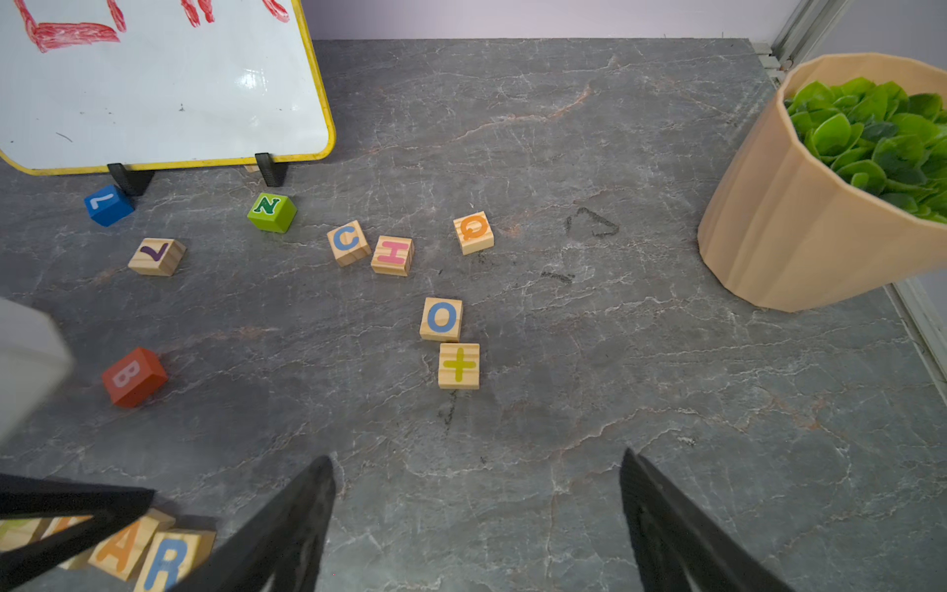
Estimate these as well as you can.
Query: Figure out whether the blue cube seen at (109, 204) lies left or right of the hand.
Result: left
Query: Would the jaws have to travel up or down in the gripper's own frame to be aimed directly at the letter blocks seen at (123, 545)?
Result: down
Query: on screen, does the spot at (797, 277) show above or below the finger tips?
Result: above
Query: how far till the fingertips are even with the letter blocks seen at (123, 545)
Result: 5.1 cm
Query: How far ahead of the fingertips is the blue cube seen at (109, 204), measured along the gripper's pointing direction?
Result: 25.9 cm
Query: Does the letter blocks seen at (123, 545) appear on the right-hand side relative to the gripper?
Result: no
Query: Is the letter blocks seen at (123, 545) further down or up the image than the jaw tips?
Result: down
